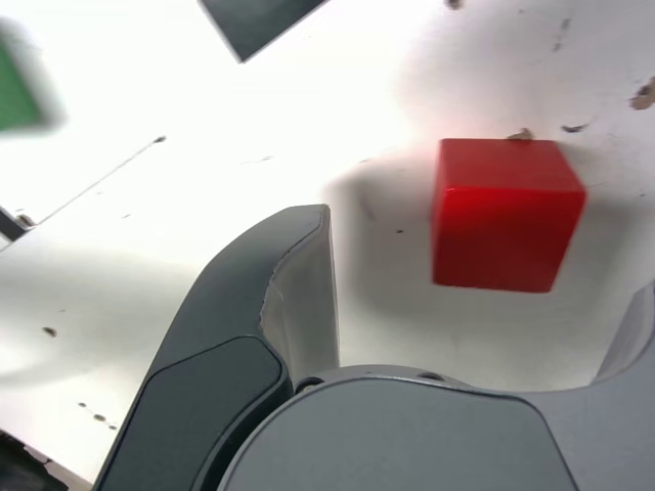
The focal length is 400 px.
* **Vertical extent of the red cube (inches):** 1.6
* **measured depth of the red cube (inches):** 4.8
